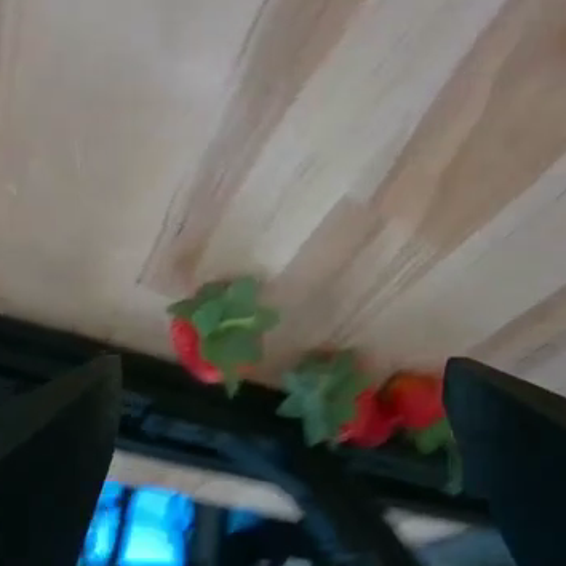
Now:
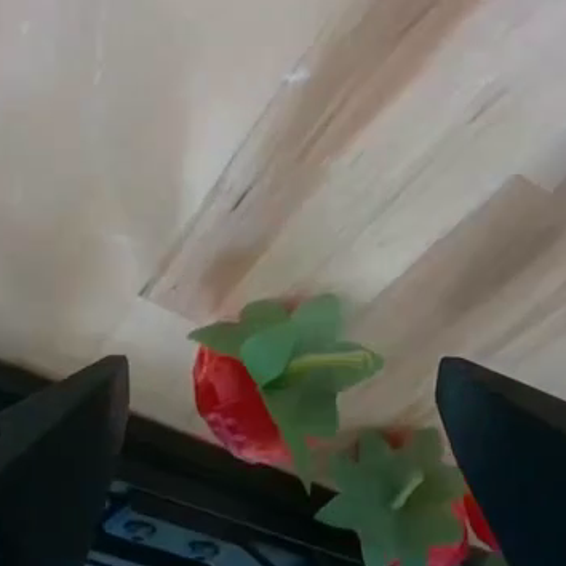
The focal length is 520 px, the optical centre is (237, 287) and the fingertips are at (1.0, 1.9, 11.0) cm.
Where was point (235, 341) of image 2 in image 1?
[190, 312]
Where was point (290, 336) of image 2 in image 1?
[217, 309]
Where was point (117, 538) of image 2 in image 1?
[149, 432]
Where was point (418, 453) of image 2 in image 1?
[339, 365]
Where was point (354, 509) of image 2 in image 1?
[300, 404]
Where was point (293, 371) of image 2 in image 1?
[222, 329]
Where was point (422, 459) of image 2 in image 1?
[342, 369]
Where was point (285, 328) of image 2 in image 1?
[218, 301]
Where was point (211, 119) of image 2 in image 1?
[152, 188]
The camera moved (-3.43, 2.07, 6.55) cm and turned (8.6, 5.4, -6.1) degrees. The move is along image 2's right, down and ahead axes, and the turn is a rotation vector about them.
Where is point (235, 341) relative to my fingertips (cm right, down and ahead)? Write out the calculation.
Same point in image 1: (190, 312)
Lens distortion: small
Without the rotation = (190, 312) rotated by (-8.6, -5.4, 6.1) degrees = (132, 384)
Shift in x = 132 - 235 = -103 px
Pixels from centre = 132 - 237 = -105 px
Depth = (focal length × move right - pixels from centre × move ahead) / shift = (520 × (-3.43) - (-105) × 6.55) / (-103) = (-1783.6 - (-687.75)) / (-103) = -1095.85 / (-103) = 10.6 cm
Right of the camera = (x - centre x) × depth / focal length = (235 - 237) × 10.6 / 520 = 0.0 cm
Down from the camera = (y - centre y) × depth / focal length = (341 - 287) × 10.6 / 520 = 1.1 cm
Offset = (right, down, depth) - fingertips = (0.0, 1.1, 10.6) - (1.0, 1.9, 11.0) = (-1.0, -0.8, -0.4) cm
Between the fingers? yes
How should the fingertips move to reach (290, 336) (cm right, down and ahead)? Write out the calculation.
Same point in image 1: (217, 309)
Lens distortion: small
Without the rotation = (217, 309) rotated by (-8.6, -5.4, 6.1) degrees = (160, 384)
Shift in x = 160 - 290 = -130 px
Pixels from centre = 160 - 237 = -77 px
Depth = (focal length × move right - pixels from centre × move ahead) / shift = (520 × (-3.43) - (-77) × 6.55) / (-130) = (-1783.6 - (-504.35)) / (-130) = -1279.25 / (-130) = 9.8 cm
Right of the camera = (x - centre x) × depth / focal length = (290 - 237) × 9.8 / 520 = 1.0 cm
Down from the camera = (y - centre y) × depth / focal length = (336 - 287) × 9.8 / 520 = 0.9 cm
Offset = (right, down, depth) - fingertips = (1.0, 0.9, 9.8) - (1.0, 1.9, 11.0) = (0.0, -1.0, -1.2) cm
Between the fingers? maybe
